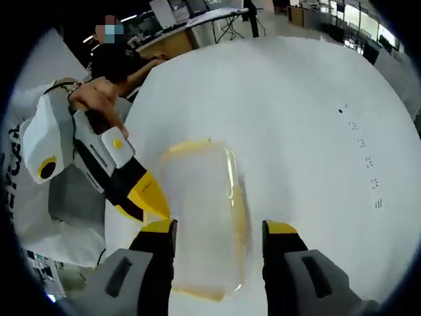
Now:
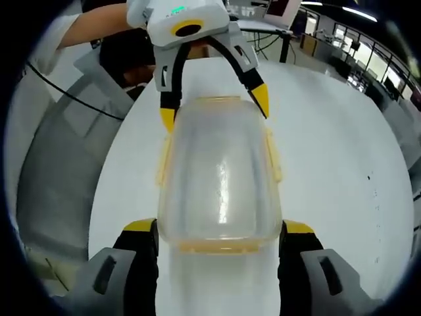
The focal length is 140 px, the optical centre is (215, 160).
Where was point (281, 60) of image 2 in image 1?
[254, 36]
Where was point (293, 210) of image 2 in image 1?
[244, 140]
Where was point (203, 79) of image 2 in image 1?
[179, 71]
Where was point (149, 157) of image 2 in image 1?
[144, 130]
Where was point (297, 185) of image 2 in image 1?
[246, 122]
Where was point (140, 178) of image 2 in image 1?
[138, 145]
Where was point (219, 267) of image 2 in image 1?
[186, 190]
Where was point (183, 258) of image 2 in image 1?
[163, 187]
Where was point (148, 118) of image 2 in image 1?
[142, 108]
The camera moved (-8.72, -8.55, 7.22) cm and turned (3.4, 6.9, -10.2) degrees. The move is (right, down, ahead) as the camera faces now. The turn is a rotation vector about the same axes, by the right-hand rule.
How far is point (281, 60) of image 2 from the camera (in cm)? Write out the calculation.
In image 1: (254, 36)
Lens distortion: too large to triangulate
Depth by eye ≈ 54.8 cm
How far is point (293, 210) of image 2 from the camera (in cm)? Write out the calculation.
In image 1: (244, 140)
Lens distortion: too large to triangulate
Depth by eye ≈ 16.7 cm
